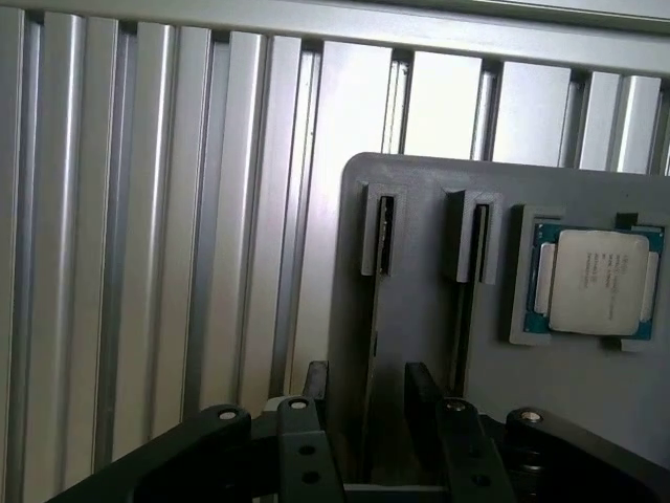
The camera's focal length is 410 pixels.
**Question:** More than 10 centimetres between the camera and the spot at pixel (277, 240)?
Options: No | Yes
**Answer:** Yes

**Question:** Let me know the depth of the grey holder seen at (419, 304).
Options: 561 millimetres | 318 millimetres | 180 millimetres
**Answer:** 180 millimetres

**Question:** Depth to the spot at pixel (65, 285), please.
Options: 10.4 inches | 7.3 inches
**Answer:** 7.3 inches

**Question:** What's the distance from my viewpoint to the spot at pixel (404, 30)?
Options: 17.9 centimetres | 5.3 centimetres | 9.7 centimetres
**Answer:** 17.9 centimetres

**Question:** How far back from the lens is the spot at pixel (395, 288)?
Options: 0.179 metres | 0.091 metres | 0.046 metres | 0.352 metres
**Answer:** 0.179 metres

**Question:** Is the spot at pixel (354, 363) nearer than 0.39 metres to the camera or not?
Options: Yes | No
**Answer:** Yes

